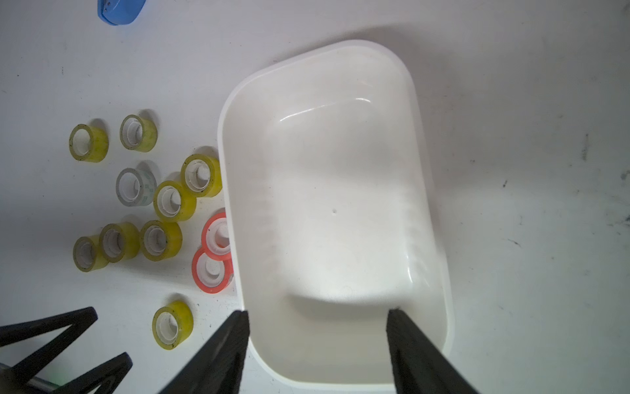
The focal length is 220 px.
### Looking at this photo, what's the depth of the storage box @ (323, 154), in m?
0.237 m

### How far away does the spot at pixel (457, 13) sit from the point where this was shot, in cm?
21.3 cm

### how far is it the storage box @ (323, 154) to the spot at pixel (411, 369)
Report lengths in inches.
7.5 in

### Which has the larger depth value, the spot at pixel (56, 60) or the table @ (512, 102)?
The spot at pixel (56, 60)

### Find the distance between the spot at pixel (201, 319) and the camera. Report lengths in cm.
27.5 cm

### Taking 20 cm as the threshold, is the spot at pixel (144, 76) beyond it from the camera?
Yes

